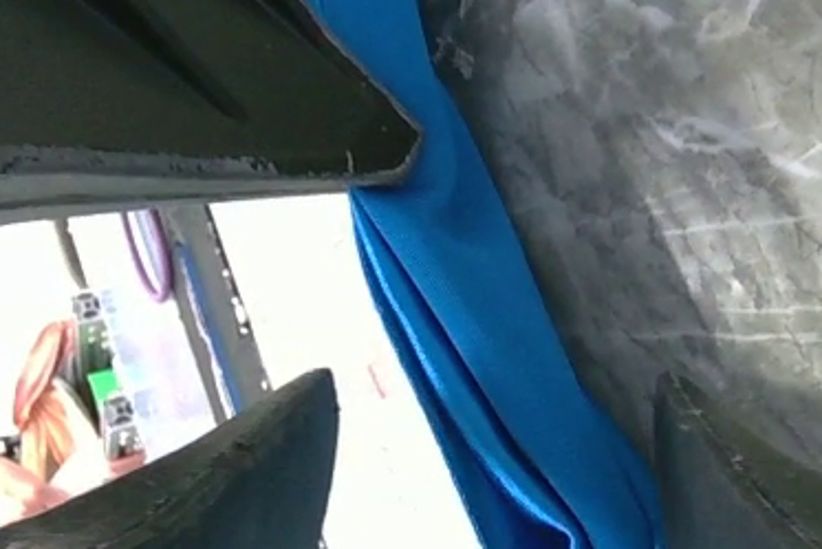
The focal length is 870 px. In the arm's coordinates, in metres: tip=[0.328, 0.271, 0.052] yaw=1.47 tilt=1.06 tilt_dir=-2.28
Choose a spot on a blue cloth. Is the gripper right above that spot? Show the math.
Blue cloth: at (556, 486)
Where the gripper would land: (656, 345)
Offset right in the image: about 0.001 m
Offset up in the image: about -0.022 m
Image right, in the arm's axes = (cos(yaw), sin(yaw)) = (cos(1.47), sin(1.47)) = (0.101, 0.995)
Image up, in the arm's axes = (-sin(yaw), cos(yaw)) = (-0.995, 0.101)
Move = offset right * image right + offset up * image up = 0.001 * (0.101, 0.995) + (-0.022) * (-0.995, 0.101) = (0.022, -0.001) m
Goal = tip + move = (0.328, 0.271) + (0.022, -0.001) = (0.350, 0.270) m
Distance to move = sqrt(0.022^2 + (-0.001)^2) = 0.022 m
Lined up (within 0.02 m)? 0.022 >= 0.02, so no
